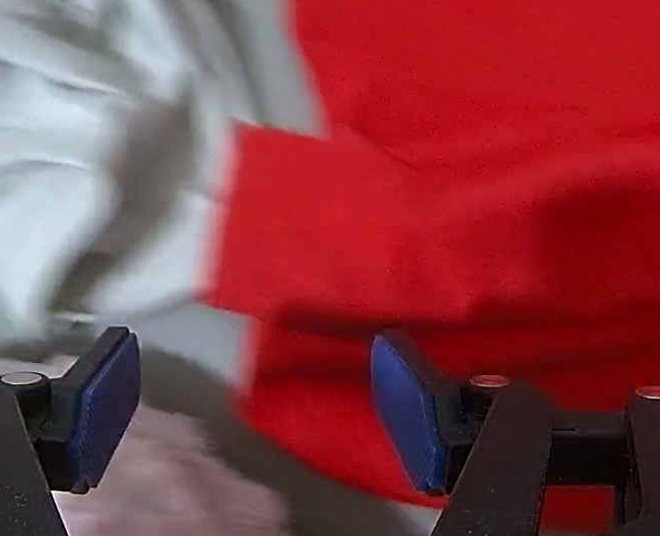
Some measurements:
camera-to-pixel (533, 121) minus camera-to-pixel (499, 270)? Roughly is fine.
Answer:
The range offset of pixel (533, 121) beyond pixel (499, 270) is 4 cm.
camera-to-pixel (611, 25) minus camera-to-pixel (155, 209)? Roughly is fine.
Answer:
The range offset of pixel (611, 25) beyond pixel (155, 209) is 11 cm.
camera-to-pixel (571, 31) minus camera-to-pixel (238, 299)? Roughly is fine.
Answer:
The range offset of pixel (571, 31) beyond pixel (238, 299) is 13 cm.
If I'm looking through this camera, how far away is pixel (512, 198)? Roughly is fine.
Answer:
The range from the camera to pixel (512, 198) is 29 cm.
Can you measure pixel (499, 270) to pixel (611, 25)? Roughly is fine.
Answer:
The real-world distance between pixel (499, 270) and pixel (611, 25) is approximately 20 cm.
